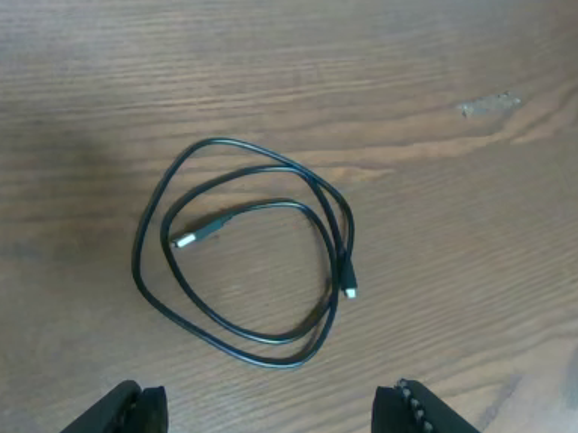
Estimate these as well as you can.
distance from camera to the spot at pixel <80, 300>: 0.28 meters
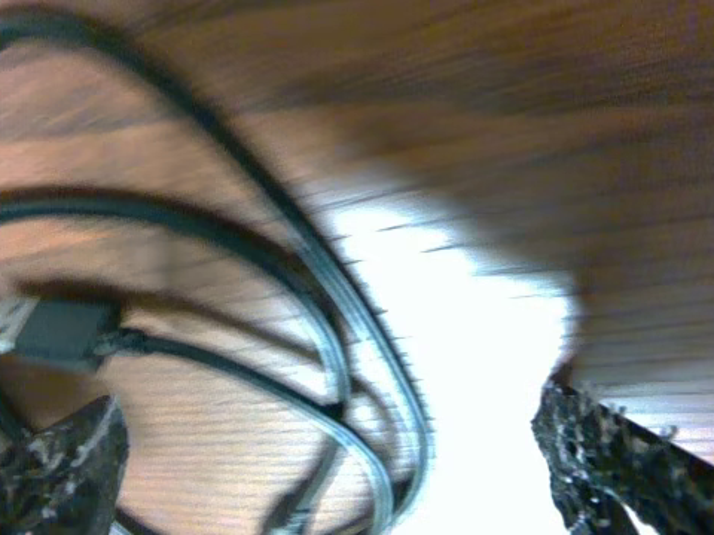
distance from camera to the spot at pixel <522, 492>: 0.10 meters
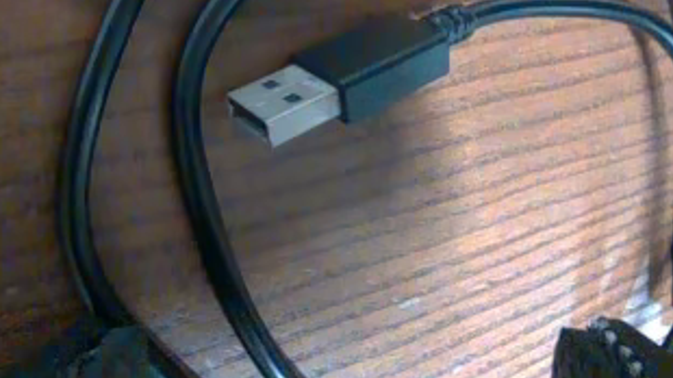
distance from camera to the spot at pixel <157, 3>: 0.10 meters
